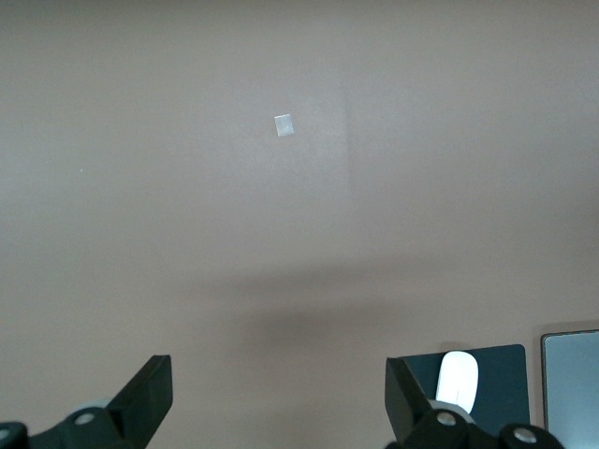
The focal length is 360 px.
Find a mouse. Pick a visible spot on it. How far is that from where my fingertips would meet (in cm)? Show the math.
Where the fingertips would meet: pixel (279, 365), depth ≈ 16.4 cm
Mouse: pixel (459, 374), depth ≈ 56.1 cm
Ahead = object depth - fingertip depth = 56.1 - 16.4 = 39.7 cm
Right of the fingertips ≈ 25.4 cm
Down from the fingertips ≈ 16.5 cm
Total distance = sqrt(ahead^2 + right^2 + down^2) = sqrt(39.7^2 + 25.4^2 + 16.5^2) = 49.9 cm
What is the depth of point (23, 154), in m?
0.561
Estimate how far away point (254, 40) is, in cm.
53.0
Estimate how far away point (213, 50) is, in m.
0.534
